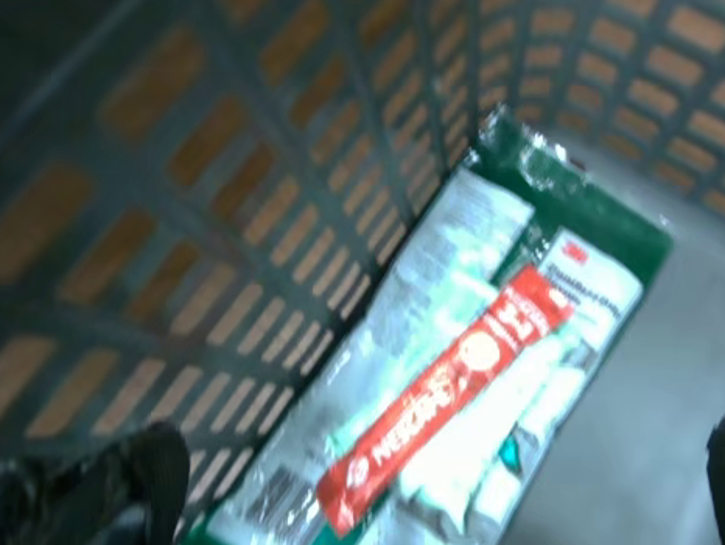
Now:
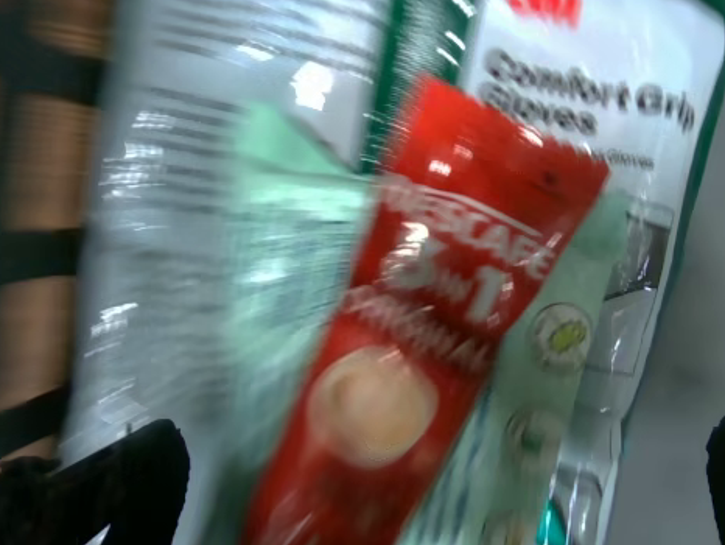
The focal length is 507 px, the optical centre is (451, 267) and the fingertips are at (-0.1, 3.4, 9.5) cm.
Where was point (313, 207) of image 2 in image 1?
[476, 289]
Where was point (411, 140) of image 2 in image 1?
[518, 279]
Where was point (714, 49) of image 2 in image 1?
[634, 293]
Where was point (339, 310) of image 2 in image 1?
[478, 320]
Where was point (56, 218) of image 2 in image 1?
[382, 261]
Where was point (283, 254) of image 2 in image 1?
[461, 300]
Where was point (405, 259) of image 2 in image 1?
[505, 311]
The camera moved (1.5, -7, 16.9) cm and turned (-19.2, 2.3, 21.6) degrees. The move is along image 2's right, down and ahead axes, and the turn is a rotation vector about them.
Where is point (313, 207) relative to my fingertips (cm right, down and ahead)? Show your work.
In image 1: (476, 289)
Lens distortion: small
Without the rotation = (476, 289) rotated by (19.2, -2.3, -21.6) degrees = (430, 111)
Shift in x = 430 - 313 = 117 px
Pixels from centre = 430 - 451 = -21 px
Depth = (focal length × move right - pixels from centre × move ahead) / shift = (507 × 1.5 - (-21) × 16.9) / 117 = (760.5 - (-354.9)) / 117 = 1115.4 / 117 = 9.5 cm
Right of the camera = (x - centre x) × depth / focal length = (313 - 451) × 9.5 / 507 = -2.6 cm
Down from the camera = (y - centre y) × depth / focal length = (207 - 267) × 9.5 / 507 = -1.1 cm
From the fingertips = (right, down, depth) - fingertips = (-2.6, -1.1, 9.5) - (-0.1, 3.4, 9.5) = (-2.5, -4.5, 0.0) cm
Is that point where the fingertips would close? no
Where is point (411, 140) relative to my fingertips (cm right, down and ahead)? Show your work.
In image 1: (518, 279)
Lens distortion: small
Without the rotation = (518, 279) rotated by (19.2, -2.3, -21.6) degrees = (468, 85)
Shift in x = 468 - 411 = 57 px
Pixels from centre = 468 - 451 = 17 px
Depth = (focal length × move right - pixels from centre × move ahead) / shift = (507 × 1.5 - 17 × 16.9) / 57 = (760.5 - 287.3) / 57 = 473.2 / 57 = 8.3 cm
Right of the camera = (x - centre x) × depth / focal length = (411 - 451) × 8.3 / 507 = -0.7 cm
Down from the camera = (y - centre y) × depth / focal length = (140 - 267) × 8.3 / 507 = -2.1 cm
From the fingertips = (right, down, depth) - fingertips = (-0.7, -2.1, 8.3) - (-0.1, 3.4, 9.5) = (-0.6, -5.5, -1.2) cm
Is that point where the fingertips would close? no
